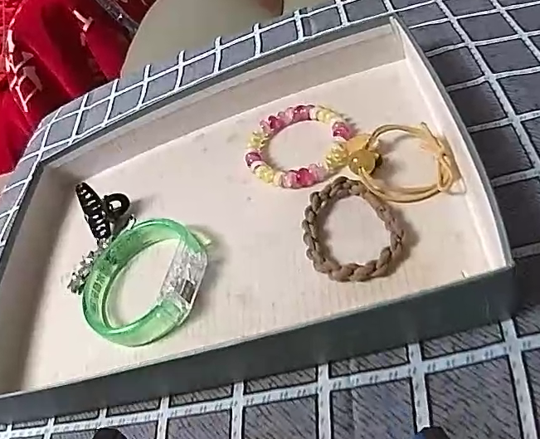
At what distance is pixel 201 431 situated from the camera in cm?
21.1

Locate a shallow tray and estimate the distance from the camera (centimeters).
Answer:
(480, 284), 16.8 centimeters

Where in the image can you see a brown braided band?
[352, 231]

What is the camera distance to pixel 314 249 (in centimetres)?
24.1

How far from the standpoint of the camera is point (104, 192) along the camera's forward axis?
36.9cm

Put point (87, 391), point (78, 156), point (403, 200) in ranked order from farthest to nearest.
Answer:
point (78, 156)
point (403, 200)
point (87, 391)

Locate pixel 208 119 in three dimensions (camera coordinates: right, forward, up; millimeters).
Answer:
(-44, 365, 73)

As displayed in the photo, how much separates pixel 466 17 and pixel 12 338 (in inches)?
15.39

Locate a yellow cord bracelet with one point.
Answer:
[414, 159]

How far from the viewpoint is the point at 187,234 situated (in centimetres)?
27.2

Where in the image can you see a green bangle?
(143, 284)

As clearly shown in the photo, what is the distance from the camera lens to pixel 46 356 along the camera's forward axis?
0.931ft

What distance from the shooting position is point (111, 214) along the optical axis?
1.077 feet

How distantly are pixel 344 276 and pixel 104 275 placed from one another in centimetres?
14.7

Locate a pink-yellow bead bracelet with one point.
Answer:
(294,146)

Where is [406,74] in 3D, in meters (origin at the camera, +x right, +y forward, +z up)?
(0.088, 0.318, 0.097)

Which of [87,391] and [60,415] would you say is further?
[60,415]

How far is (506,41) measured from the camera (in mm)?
307

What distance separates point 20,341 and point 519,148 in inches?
12.62

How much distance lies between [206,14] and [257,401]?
2.163 ft

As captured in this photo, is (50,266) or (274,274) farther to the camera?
(50,266)

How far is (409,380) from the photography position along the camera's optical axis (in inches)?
7.42
